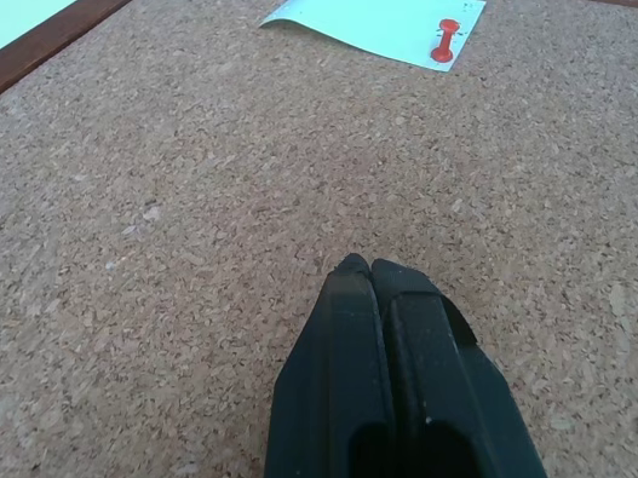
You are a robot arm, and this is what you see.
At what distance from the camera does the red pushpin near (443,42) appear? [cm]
roughly 16.4 cm
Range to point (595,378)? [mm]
roughly 91 mm
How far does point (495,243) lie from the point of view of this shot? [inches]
roughly 4.4 in
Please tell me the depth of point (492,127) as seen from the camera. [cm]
roughly 13.7 cm
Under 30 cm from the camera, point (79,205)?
yes
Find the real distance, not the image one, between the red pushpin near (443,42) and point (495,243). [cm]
roughly 8.8 cm
